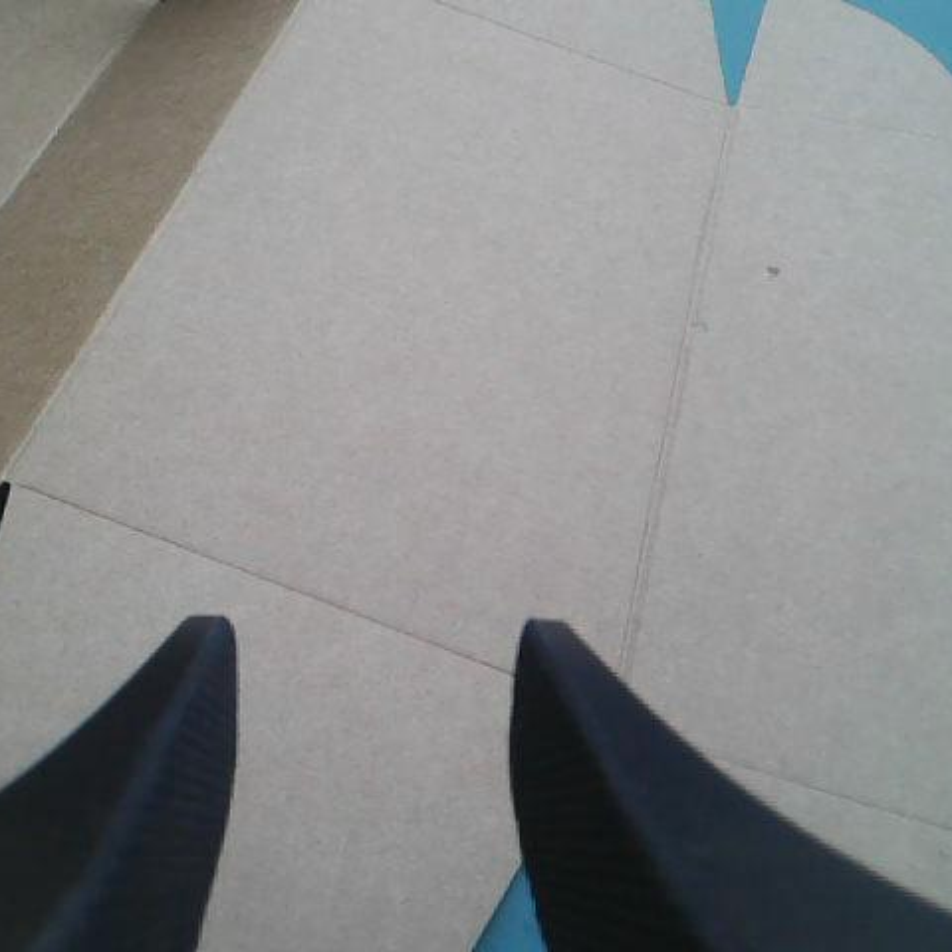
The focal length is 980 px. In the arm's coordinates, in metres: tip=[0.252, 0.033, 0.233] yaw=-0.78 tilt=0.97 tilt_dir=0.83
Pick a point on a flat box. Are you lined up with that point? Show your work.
Flat box: at (427, 298)
Spot straight below the gripper: (390, 906)
Gap right in the image ~ 0.013 m
Gap up in the image ~ 0.203 m
Image right, in the arm's axes = (cos(yaw), sin(yaw)) = (cos(-0.78), sin(-0.78)) = (0.711, -0.703)
Image up, in the arm's axes = (-sin(yaw), cos(yaw)) = (0.703, 0.711)
Move = gap right * image right + gap up * image up = 0.013 * (0.711, -0.703) + 0.203 * (0.703, 0.711) = (0.152, 0.135) m
Target = tip + move = (0.252, 0.033) + (0.152, 0.135) = (0.404, 0.168) m
Length of the move = sqrt(0.152**2 + 0.135**2) = 0.203 m
Lined up (within 0.02 m)? 0.203 >= 0.02, so no
